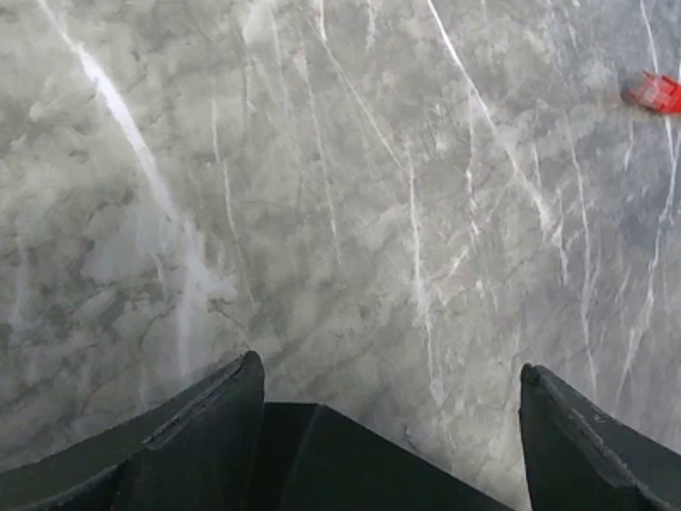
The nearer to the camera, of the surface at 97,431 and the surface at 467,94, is the surface at 97,431.
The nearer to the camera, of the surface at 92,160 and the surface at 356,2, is the surface at 92,160.
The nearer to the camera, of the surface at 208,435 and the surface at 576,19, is the surface at 208,435.
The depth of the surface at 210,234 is 15.6cm.
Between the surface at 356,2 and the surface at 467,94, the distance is 4.6cm.
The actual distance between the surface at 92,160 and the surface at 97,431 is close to 5.5cm.
